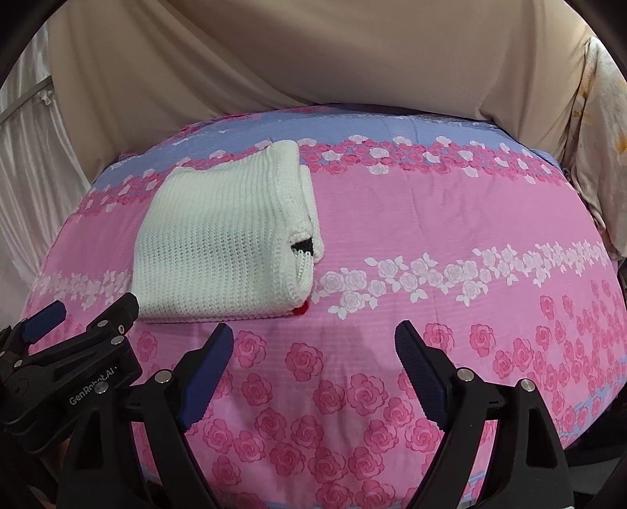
Relative to the camera, the spot at pixel (x=414, y=458) sits at a depth of fifteen centimetres.
The spot at pixel (x=274, y=79) and the spot at pixel (x=255, y=217) differ in depth, and the closer of them is the spot at pixel (x=255, y=217).
Along the depth axis, the spot at pixel (x=286, y=121) lies beyond the spot at pixel (x=504, y=313) by twenty-eight centimetres.
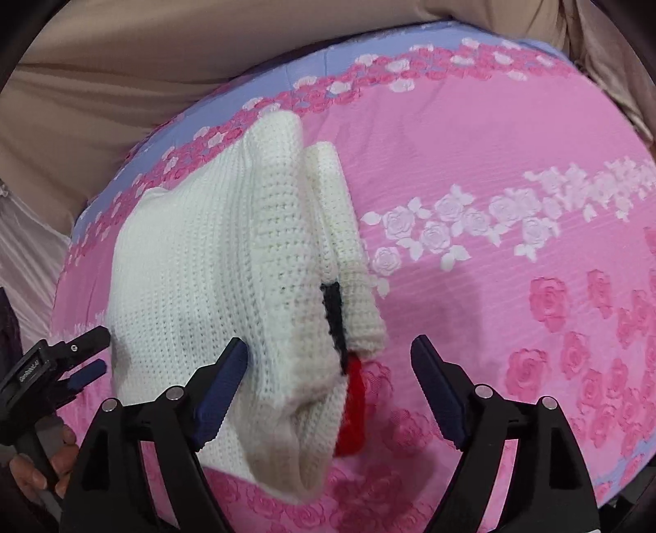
Relative to the camera, the spot at pixel (x=251, y=210) sits at a depth of thirteen centimetres.
The spot at pixel (x=153, y=165) and the spot at pixel (x=424, y=259) differ in depth, and the closer of them is the spot at pixel (x=424, y=259).
Along the depth axis, the spot at pixel (x=482, y=149) lies beyond the spot at pixel (x=288, y=377) by seven centimetres.
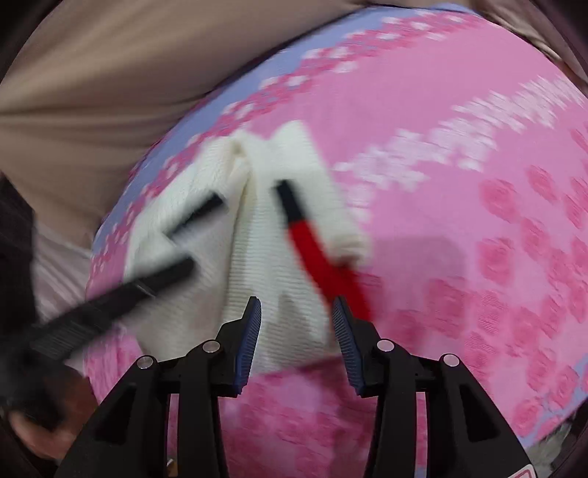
Relative to the camera, the spot at pixel (x=456, y=234) sits at a depth of thirteen centimetres.
The spot at pixel (x=152, y=75) and the spot at pixel (x=381, y=228) differ in depth, and the closer of them is the spot at pixel (x=381, y=228).
Along the depth axis, the spot at pixel (x=345, y=263) lies beyond the spot at pixel (x=438, y=287) by three centimetres.
